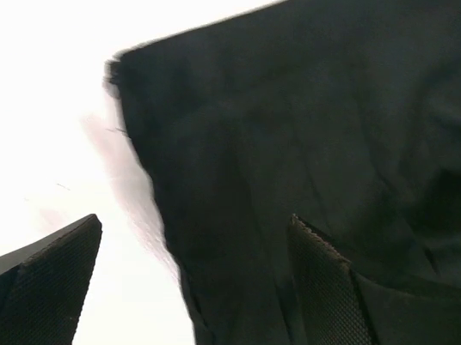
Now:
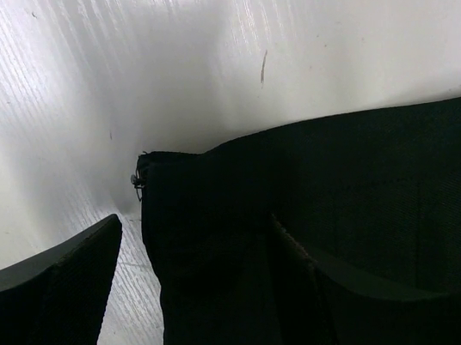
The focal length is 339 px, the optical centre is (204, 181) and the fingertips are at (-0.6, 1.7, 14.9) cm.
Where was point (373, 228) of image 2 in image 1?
[321, 102]
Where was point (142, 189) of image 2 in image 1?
[118, 85]
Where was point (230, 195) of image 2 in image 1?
[194, 87]
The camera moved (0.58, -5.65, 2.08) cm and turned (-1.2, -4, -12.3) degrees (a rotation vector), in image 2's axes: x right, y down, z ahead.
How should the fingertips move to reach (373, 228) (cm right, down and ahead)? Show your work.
Same point in image 1: (321, 102)
Lens distortion: small
Without the rotation = (321, 102) rotated by (1.2, 4, 12.3) degrees = (364, 122)
Disparity in y = 122 - 228 = -106 px
Pixels from centre = 122 - 181 = -59 px
Depth = (focal length * move down - pixels from centre * move ahead) / disparity = (339 * (-5.65) - (-59) * 2.08) / (-106) = (-1915.35 - (-122.72)) / (-106) = -1792.63 / (-106) = 16.9 cm
Right of the camera = (x - centre x) * depth / focal length = (373 - 204) * 16.9 / 339 = 8.4 cm
Down from the camera = (y - centre y) * depth / focal length = (228 - 181) * 16.9 / 339 = 2.3 cm
Offset = (right, down, depth) - fingertips = (8.4, 2.3, 16.9) - (-0.6, 1.7, 14.9) = (9.0, 0.6, 2.0) cm
Is that point where the fingertips would close? no
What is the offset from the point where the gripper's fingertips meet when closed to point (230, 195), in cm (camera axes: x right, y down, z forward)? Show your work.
Same point in image 1: (194, 87)
Lens distortion: small
Without the rotation = (194, 87) rotated by (1.2, 4, 12.3) degrees = (239, 82)
Disparity in y = 82 - 195 = -113 px
Pixels from centre = 82 - 181 = -99 px
Depth = (focal length * move down - pixels from centre * move ahead) / disparity = (339 * (-5.65) - (-99) * 2.08) / (-113) = (-1915.35 - (-205.92)) / (-113) = -1709.43 / (-113) = 15.1 cm
Right of the camera = (x - centre x) * depth / focal length = (230 - 204) * 15.1 / 339 = 1.2 cm
Down from the camera = (y - centre y) * depth / focal length = (195 - 181) * 15.1 / 339 = 0.6 cm
Offset = (right, down, depth) - fingertips = (1.2, 0.6, 15.1) - (-0.6, 1.7, 14.9) = (1.8, -1.1, 0.2) cm
Is that point where the fingertips would close? maybe
